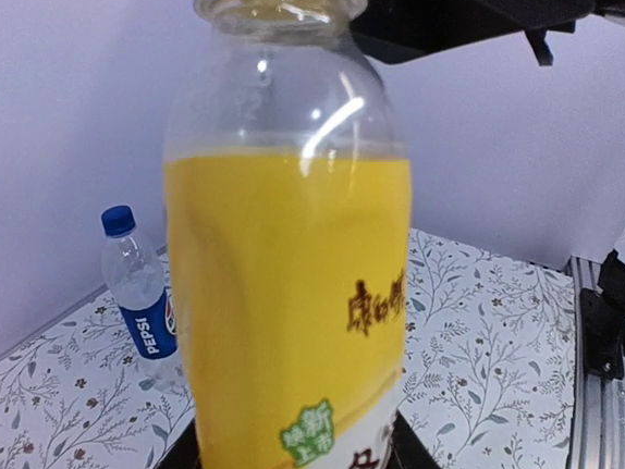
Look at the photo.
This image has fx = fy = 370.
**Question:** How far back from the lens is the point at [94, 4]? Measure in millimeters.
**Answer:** 416 mm

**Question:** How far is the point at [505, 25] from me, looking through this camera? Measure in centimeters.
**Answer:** 8.7 cm

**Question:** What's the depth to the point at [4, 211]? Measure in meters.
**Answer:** 0.396 m

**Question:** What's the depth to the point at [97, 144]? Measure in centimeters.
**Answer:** 50.9 cm

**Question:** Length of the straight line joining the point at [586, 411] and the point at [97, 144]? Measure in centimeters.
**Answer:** 80.0 cm

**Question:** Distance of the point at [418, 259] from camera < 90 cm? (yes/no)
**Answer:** yes

